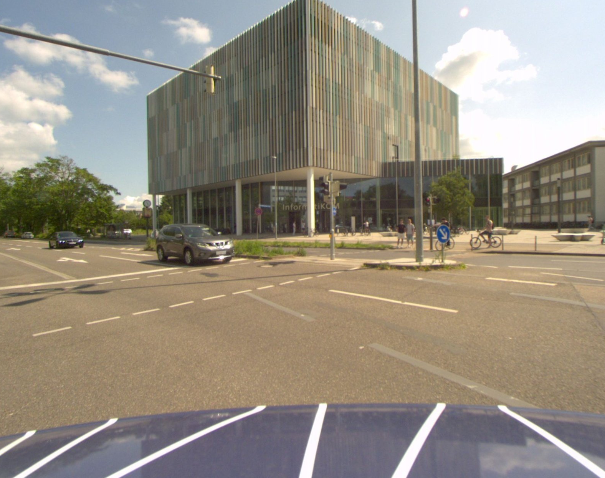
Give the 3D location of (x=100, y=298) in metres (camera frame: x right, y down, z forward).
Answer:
(-5.02, 1.47, 9.16)

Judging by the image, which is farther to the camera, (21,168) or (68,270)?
(21,168)

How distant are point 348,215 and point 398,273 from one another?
40955 millimetres

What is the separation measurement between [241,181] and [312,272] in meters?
41.3

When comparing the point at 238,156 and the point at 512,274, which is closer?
the point at 512,274

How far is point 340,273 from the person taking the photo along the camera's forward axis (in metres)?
11.2

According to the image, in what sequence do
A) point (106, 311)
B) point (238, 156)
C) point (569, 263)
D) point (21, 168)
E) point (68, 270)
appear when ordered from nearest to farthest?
point (106, 311)
point (569, 263)
point (68, 270)
point (238, 156)
point (21, 168)

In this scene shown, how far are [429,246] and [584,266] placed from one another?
36.0 feet

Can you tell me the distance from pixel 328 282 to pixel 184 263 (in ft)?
29.1

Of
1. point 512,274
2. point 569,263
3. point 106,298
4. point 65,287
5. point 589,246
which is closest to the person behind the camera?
point 106,298

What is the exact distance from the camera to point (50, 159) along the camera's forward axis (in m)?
67.1

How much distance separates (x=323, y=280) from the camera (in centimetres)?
1006

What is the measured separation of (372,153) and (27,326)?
150 feet

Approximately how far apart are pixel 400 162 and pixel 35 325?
48.0m

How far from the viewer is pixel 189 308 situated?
24.5 feet

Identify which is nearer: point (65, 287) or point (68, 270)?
point (65, 287)

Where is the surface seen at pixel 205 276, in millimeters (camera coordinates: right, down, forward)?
(-3191, 1241, 11967)

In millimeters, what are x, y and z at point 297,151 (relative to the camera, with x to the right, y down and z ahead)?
(-502, -10415, 41405)

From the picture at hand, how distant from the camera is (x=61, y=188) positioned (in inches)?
2687

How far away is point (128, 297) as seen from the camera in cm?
909

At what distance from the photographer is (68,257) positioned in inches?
847

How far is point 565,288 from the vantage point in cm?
759

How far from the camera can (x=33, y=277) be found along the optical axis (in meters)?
13.3
